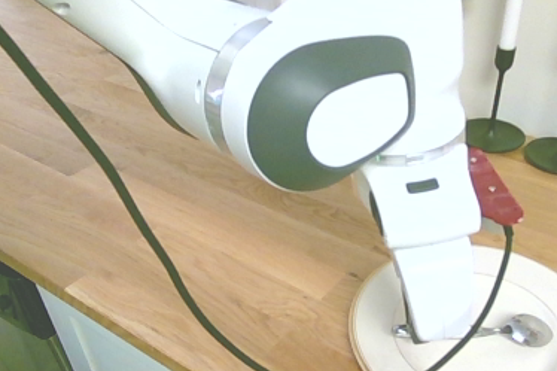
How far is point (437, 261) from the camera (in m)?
0.384
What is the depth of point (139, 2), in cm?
34.2
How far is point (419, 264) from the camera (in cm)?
38.4
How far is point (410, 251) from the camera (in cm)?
38.7
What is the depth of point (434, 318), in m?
0.401
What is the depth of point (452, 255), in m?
0.384
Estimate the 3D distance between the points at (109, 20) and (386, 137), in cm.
17.2
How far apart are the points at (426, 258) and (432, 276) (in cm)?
1.3
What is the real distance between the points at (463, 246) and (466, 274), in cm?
1.9
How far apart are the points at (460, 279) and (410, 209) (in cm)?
5.8
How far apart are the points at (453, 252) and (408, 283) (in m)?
0.036
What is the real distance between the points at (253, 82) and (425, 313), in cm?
19.2
